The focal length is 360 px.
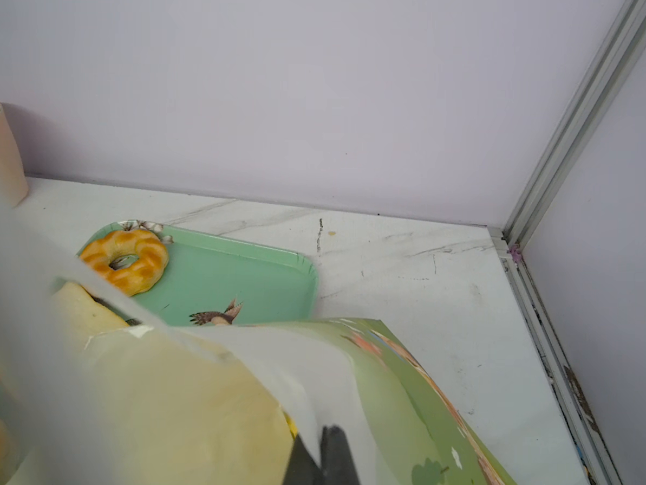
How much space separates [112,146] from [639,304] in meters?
0.73

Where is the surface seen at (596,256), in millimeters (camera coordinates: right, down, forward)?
(346, 16, 469)

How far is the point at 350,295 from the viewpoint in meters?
0.48

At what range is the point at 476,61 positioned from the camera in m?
0.47

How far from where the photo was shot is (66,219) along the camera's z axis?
52.2 cm

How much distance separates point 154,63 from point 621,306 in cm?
64.9

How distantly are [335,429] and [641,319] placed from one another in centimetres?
46.0

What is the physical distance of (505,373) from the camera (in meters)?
0.43

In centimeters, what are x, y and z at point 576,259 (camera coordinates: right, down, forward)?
(34.5, 2.2, 50.3)

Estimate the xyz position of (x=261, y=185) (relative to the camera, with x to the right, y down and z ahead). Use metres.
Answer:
(-0.104, -0.089, 0.604)

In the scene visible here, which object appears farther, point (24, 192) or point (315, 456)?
point (24, 192)

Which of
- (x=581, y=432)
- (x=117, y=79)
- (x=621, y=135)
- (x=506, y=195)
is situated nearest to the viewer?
(x=581, y=432)

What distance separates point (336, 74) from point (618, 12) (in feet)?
1.09

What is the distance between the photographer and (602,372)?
0.45 metres

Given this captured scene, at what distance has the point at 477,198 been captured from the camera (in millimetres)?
600

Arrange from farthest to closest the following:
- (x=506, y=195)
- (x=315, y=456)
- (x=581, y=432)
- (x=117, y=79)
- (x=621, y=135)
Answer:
(x=506, y=195) → (x=117, y=79) → (x=621, y=135) → (x=581, y=432) → (x=315, y=456)

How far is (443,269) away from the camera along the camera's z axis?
20.87 inches

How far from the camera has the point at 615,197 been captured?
445 mm

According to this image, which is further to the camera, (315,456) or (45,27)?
(45,27)

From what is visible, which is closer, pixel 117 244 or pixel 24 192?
pixel 117 244

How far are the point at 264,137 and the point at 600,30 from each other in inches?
17.55

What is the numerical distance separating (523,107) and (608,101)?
9.3cm

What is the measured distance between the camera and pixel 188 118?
53.7 centimetres
